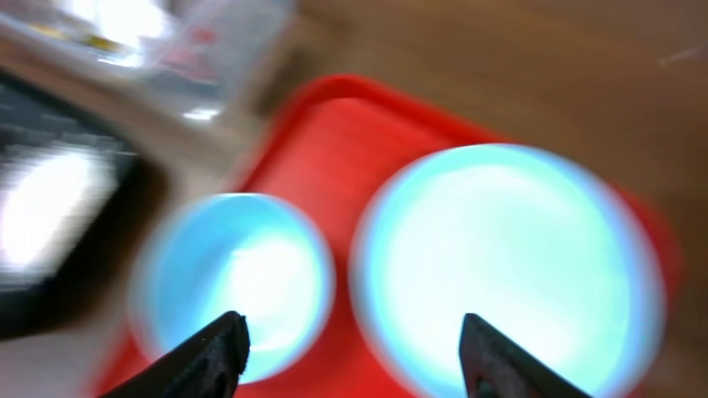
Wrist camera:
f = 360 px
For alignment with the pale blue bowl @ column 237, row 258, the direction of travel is left.
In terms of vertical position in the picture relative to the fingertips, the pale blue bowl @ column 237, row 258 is further up.
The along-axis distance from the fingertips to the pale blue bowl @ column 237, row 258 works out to 0.157 m.
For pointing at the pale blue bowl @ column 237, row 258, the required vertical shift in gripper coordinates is down.
